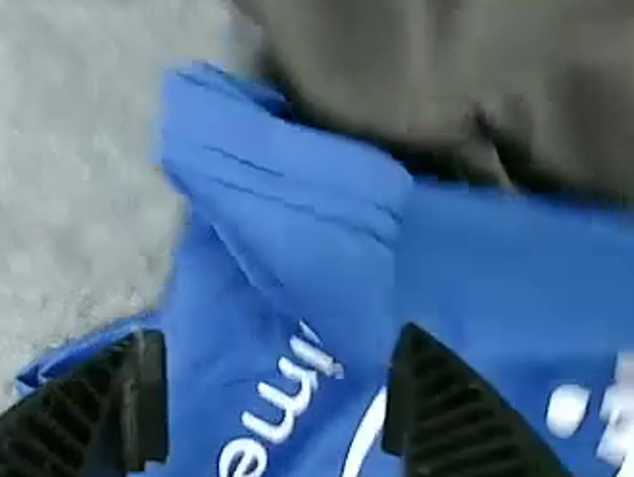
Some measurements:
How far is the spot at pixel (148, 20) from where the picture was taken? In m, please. 0.211 metres.
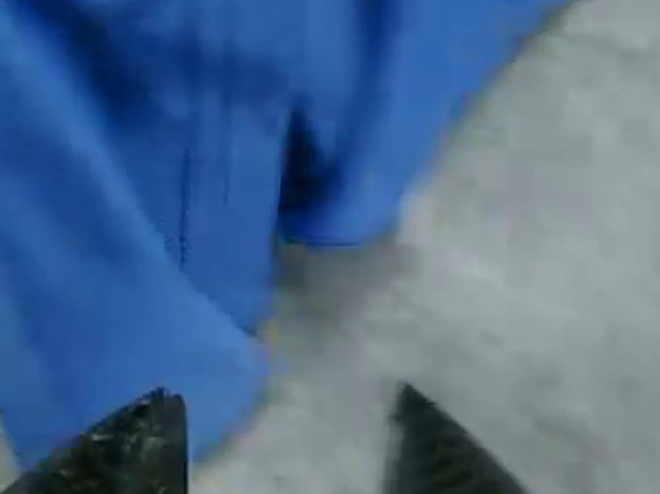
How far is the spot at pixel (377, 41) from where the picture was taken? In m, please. 0.192 metres.
